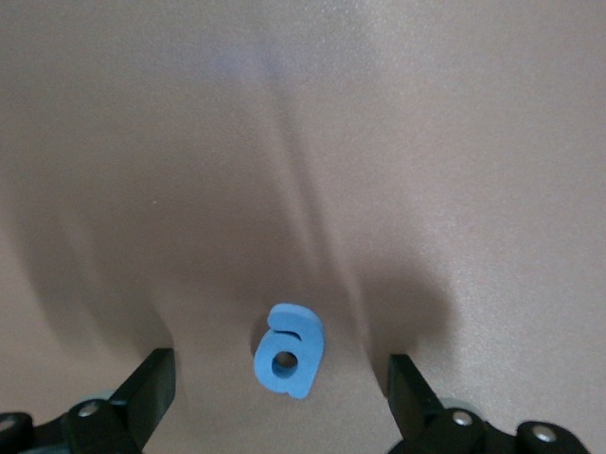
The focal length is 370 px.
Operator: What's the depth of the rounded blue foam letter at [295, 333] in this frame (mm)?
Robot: Estimated at 137 mm.
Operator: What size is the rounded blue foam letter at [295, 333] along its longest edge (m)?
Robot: I'd say 0.034 m.
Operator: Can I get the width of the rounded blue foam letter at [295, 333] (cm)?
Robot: The rounded blue foam letter at [295, 333]: about 2.3 cm.
